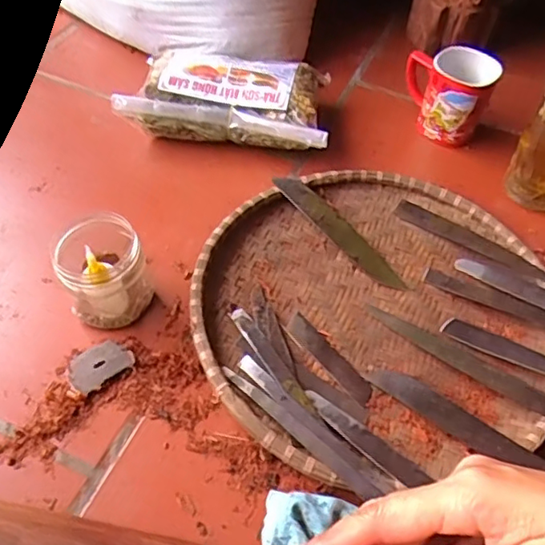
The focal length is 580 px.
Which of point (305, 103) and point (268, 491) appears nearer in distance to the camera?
point (268, 491)

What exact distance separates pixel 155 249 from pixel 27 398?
7.31 inches

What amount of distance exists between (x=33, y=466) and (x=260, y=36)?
0.566 meters

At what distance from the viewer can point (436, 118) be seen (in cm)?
69.1

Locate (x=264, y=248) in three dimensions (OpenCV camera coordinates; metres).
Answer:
(-0.009, -0.024, 0.588)

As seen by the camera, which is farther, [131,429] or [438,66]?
[438,66]

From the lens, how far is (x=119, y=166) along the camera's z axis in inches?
26.15

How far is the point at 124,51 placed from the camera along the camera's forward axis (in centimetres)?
81.2

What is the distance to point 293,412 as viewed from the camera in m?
0.461

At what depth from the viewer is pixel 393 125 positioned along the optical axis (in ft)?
2.398

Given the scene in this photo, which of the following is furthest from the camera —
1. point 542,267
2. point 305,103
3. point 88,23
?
point 88,23

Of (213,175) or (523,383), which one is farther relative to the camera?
(213,175)

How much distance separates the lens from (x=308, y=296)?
558 millimetres

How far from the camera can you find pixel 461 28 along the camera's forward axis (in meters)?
0.804

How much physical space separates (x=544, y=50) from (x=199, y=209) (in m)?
0.627

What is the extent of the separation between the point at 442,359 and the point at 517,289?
115mm

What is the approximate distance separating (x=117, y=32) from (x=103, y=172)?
0.267 meters

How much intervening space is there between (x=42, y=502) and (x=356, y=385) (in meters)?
0.266

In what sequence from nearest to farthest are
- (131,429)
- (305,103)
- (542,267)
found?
(131,429) < (542,267) < (305,103)

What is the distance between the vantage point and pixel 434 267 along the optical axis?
0.590 metres

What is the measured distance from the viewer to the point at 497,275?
56.9 centimetres

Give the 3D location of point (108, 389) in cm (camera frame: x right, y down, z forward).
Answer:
(-13.9, 10.0, 48.9)

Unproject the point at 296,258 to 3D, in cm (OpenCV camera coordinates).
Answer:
(2.5, -1.4, 58.7)
